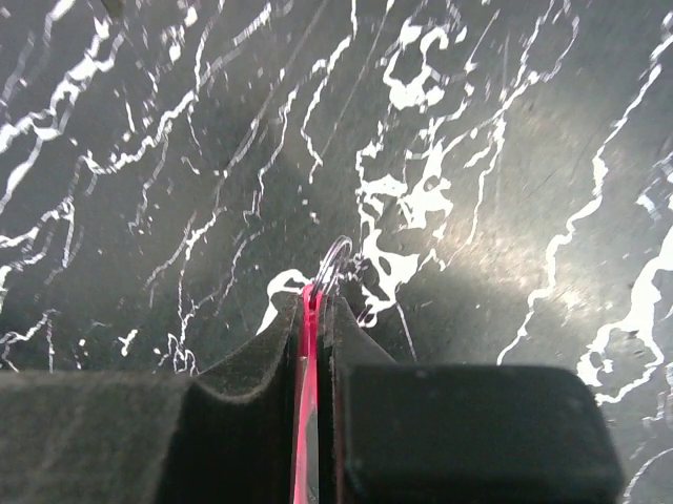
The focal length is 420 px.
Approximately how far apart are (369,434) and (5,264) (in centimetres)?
30.2

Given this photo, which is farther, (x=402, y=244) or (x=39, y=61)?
(x=39, y=61)

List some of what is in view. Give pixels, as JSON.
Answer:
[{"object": "thin metal ring", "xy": [334, 264]}]

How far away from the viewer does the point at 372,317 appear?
0.19 metres

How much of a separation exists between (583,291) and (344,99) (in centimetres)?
13.8

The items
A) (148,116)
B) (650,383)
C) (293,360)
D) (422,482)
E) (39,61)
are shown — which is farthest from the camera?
(39,61)

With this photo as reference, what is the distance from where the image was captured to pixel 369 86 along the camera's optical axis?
7.86 inches

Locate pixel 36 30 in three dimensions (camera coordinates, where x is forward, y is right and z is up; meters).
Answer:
(0.261, -0.192, 0.143)

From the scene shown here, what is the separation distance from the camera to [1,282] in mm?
252

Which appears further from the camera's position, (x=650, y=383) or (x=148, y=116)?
(x=148, y=116)

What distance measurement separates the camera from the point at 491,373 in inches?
1.34

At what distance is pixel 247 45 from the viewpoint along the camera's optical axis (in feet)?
0.72

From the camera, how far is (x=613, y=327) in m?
0.17

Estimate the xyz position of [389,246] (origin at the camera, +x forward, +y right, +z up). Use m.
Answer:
(0.191, 0.024, 0.005)

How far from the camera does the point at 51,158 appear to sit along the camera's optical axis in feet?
0.82

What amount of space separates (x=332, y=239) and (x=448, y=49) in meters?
0.10

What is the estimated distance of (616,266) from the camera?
0.17m

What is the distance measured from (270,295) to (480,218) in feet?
0.34
